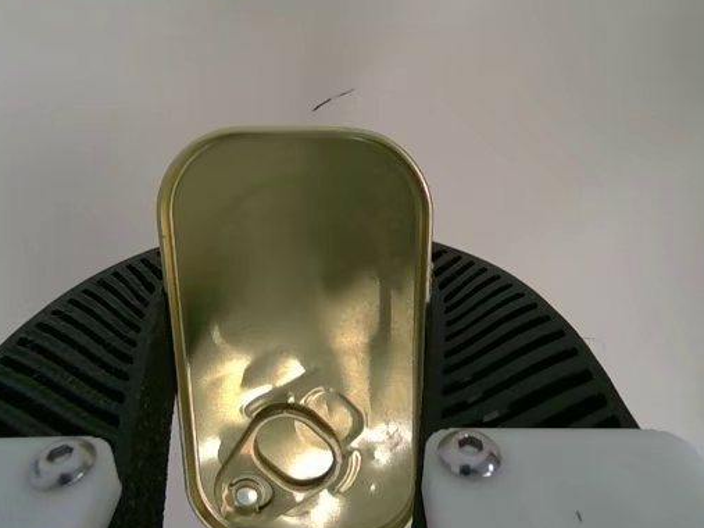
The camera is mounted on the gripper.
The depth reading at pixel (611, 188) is 27.3 centimetres.
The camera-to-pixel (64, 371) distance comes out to 9.0 centimetres.
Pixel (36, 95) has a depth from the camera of 26.1 centimetres.
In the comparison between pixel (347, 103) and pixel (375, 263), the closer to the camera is pixel (375, 263).
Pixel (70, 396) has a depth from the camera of 8.5 centimetres.
